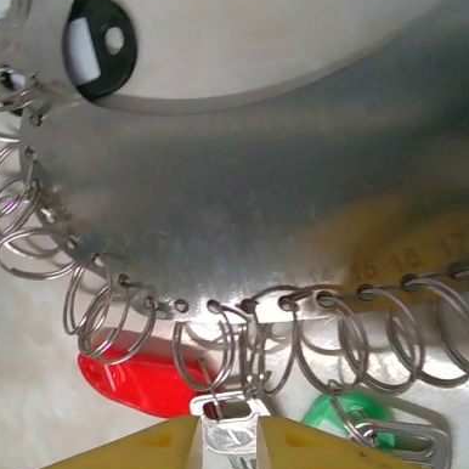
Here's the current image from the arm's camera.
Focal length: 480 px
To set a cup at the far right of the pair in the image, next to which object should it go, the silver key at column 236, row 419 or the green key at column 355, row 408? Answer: The green key
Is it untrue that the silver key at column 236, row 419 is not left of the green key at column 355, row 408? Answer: Yes
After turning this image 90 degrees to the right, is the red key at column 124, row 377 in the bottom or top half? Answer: Top
